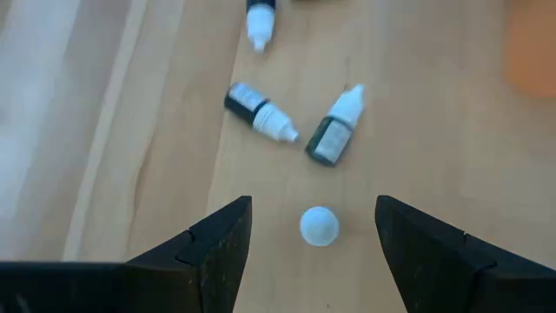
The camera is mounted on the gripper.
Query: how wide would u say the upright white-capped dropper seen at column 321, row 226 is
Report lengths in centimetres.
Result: 1.8 cm
